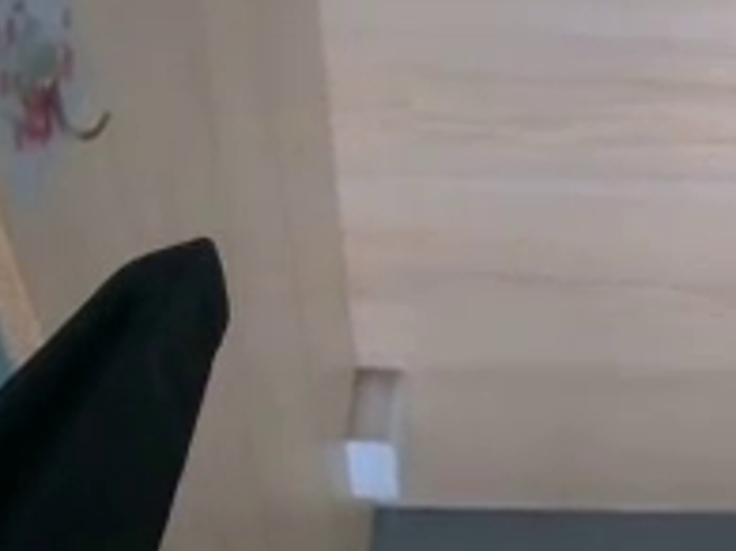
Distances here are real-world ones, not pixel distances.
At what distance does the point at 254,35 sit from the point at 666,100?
13.28 inches

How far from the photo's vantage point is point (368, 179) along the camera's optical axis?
3.137ft

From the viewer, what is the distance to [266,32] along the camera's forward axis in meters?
0.704

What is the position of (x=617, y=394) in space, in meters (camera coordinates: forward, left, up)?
(1.095, -0.222, -0.107)

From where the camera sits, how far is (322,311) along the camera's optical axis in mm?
921

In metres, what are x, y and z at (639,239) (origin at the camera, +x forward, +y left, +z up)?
(0.970, -0.214, 0.027)

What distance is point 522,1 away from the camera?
84.0cm

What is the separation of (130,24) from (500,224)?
52.8cm

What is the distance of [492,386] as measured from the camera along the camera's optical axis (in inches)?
43.30

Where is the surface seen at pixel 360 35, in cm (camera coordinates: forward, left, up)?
(87.0, 0.0, 15.9)

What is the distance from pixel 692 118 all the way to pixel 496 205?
165 millimetres

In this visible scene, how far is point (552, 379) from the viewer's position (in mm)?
1090

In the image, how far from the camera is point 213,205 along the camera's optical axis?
608 millimetres

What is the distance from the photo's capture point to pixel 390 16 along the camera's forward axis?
858mm

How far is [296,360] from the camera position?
82.9 cm

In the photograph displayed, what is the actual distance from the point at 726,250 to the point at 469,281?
0.207 meters

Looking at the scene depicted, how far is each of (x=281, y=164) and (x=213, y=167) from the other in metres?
0.161
